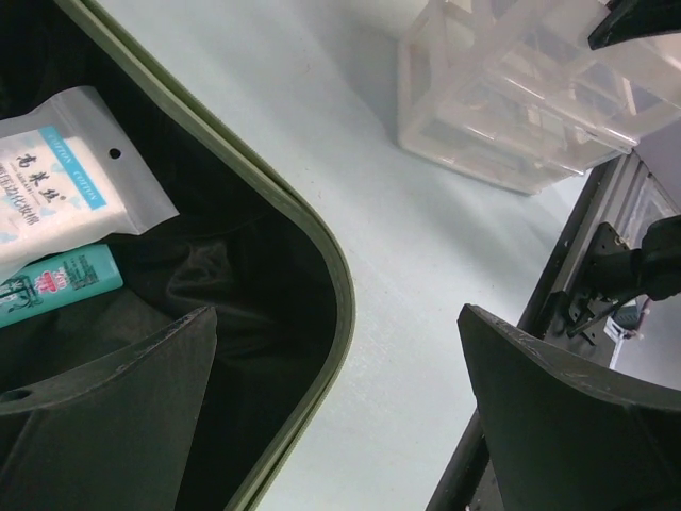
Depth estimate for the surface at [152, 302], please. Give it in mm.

around 311 mm

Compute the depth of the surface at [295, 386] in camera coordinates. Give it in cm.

around 28.4 cm

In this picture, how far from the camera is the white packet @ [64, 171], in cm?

around 26.7 cm

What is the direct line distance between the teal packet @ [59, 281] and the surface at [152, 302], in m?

around 0.061 m

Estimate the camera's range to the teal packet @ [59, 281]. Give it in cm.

around 28.2 cm

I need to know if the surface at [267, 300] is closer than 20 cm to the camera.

no

